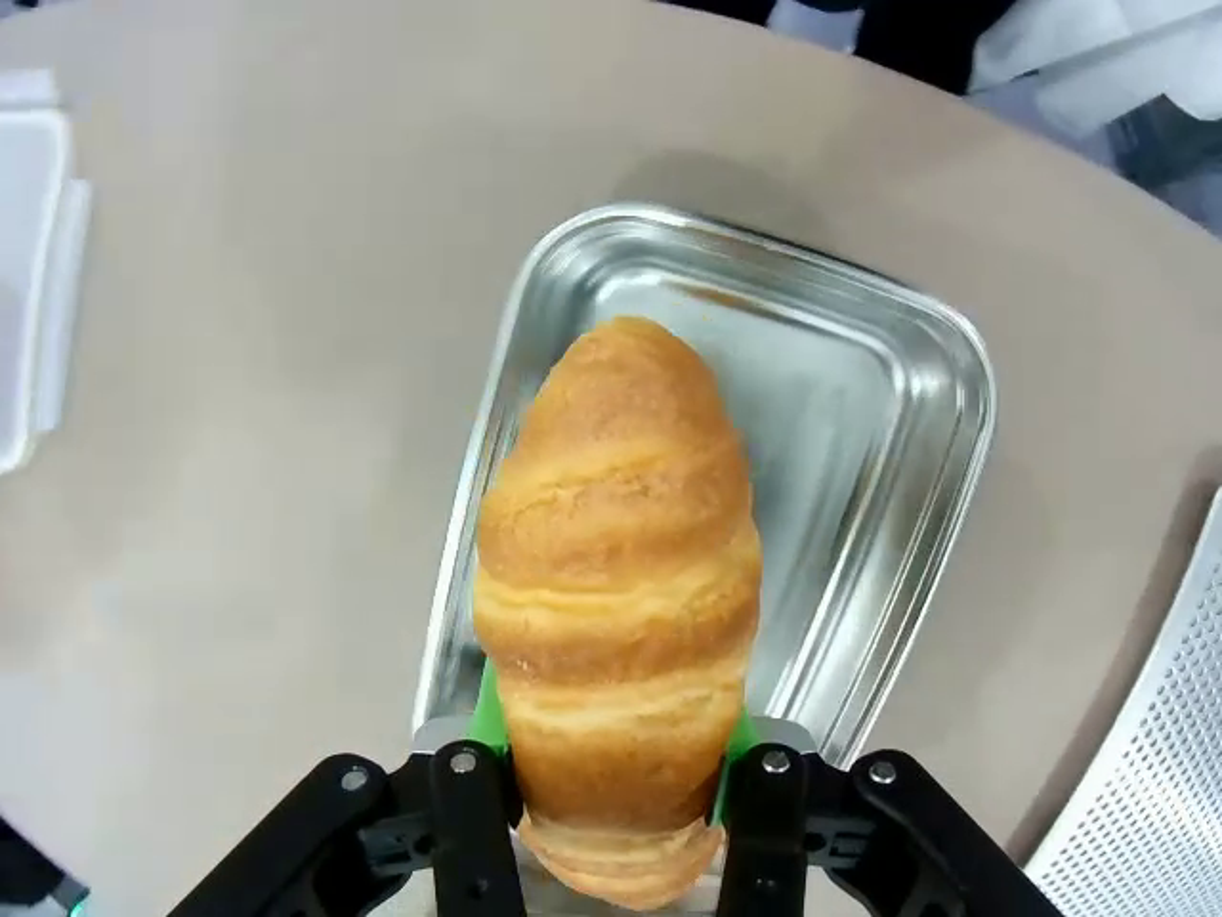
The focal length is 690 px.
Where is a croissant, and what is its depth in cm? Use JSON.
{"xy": [615, 575], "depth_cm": 9.8}
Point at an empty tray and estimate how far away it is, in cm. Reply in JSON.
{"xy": [869, 449], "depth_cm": 21.0}
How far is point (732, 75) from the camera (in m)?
0.19
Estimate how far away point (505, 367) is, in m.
0.17
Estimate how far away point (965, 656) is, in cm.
22.5
